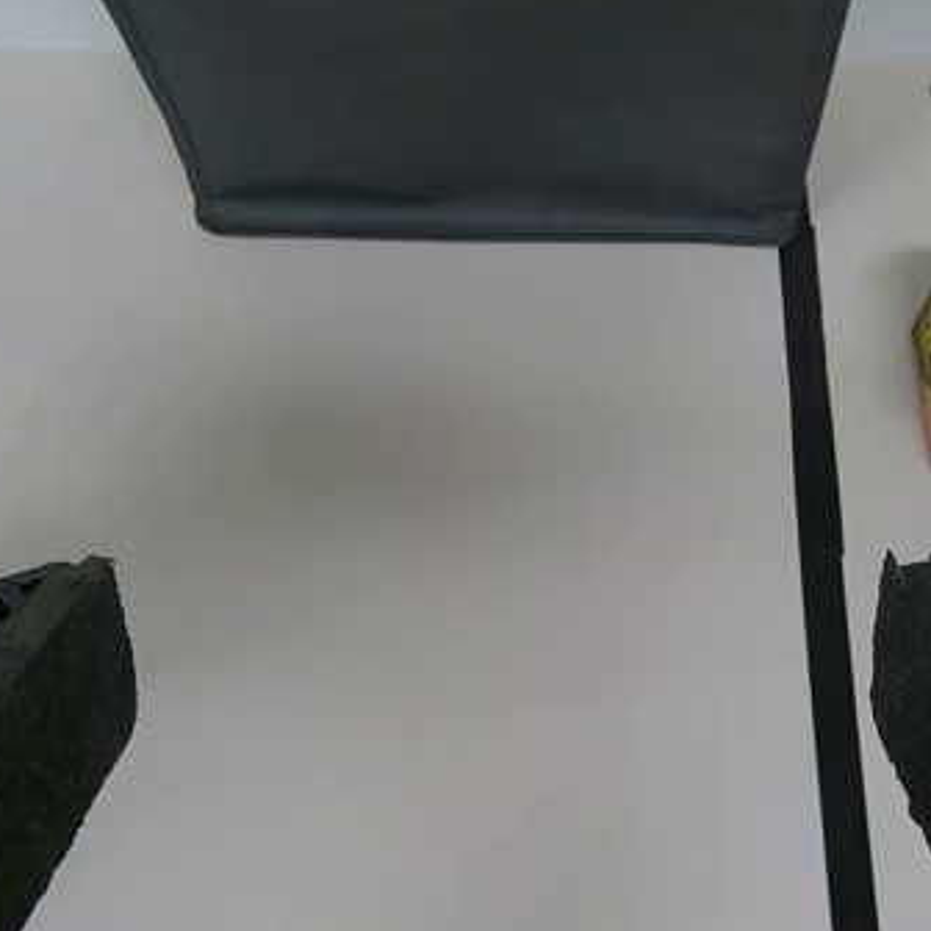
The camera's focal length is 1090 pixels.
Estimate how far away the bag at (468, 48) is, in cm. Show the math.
Actual size ≈ 29.3 cm
Edges: (131, 48), (835, 48)
Size in pixels = 835 - 131 = 704 px
Depth = focal length × actual size / size in pixels = 1090 × 29.3 / 704 = 45.4 cm
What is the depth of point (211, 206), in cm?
53.6
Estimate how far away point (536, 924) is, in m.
0.410
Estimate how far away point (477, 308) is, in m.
0.529
